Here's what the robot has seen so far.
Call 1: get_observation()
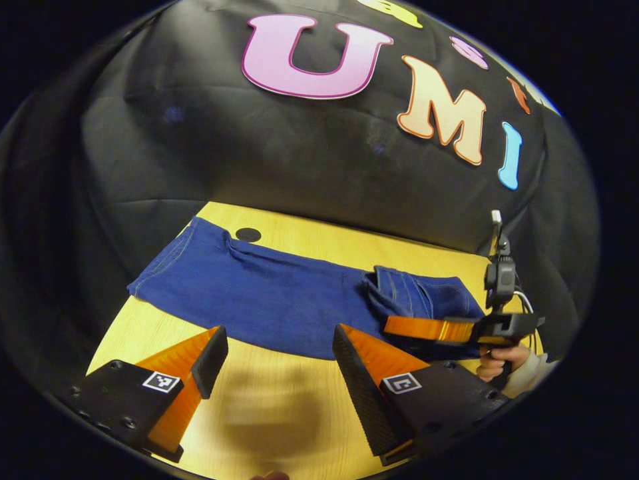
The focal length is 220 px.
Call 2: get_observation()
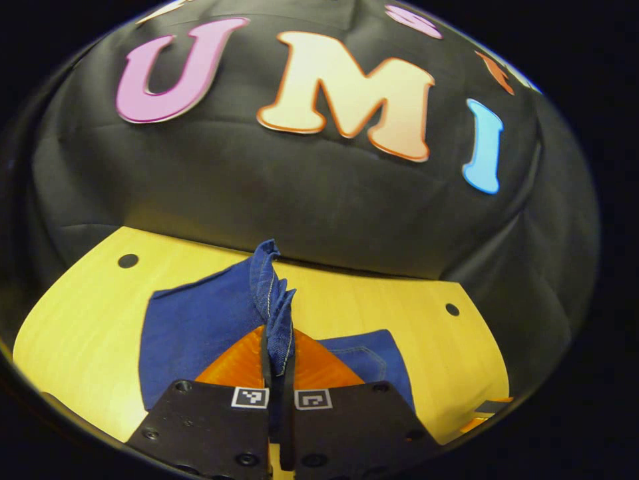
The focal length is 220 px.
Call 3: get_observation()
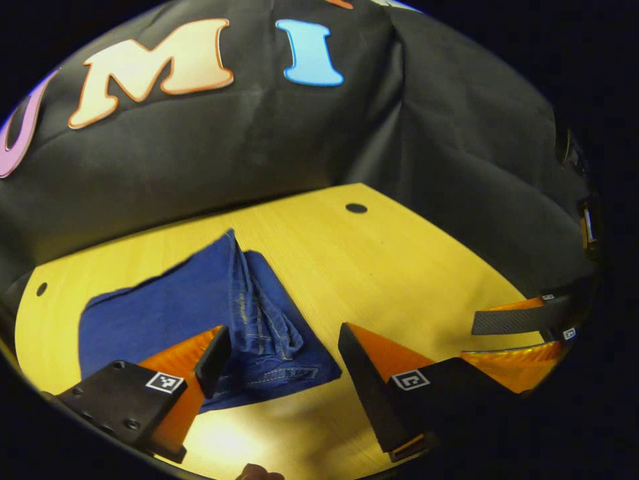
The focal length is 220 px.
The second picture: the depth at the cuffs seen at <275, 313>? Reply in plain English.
It's 14.3 centimetres away.
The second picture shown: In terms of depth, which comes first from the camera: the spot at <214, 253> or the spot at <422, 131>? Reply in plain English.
The spot at <422, 131>, by the look of it.
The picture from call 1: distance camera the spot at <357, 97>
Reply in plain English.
Estimated at 29.8 centimetres.
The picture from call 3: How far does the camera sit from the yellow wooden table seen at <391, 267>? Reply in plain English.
That's 33.5 centimetres.
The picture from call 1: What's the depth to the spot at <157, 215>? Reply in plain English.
It's about 41.9 centimetres away.
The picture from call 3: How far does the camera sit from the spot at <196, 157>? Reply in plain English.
Estimated at 32.4 centimetres.
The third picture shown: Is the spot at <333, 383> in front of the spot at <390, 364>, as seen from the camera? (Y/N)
N
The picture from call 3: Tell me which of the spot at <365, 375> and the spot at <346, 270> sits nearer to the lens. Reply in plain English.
That's the spot at <365, 375>.
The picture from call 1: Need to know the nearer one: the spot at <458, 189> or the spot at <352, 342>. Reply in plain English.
Pretty sure it's the spot at <352, 342>.
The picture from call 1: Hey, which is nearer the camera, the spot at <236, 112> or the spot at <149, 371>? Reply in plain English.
It's the spot at <149, 371>.
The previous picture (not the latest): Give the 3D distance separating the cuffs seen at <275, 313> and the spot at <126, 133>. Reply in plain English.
Around 50.3 centimetres, point to point.
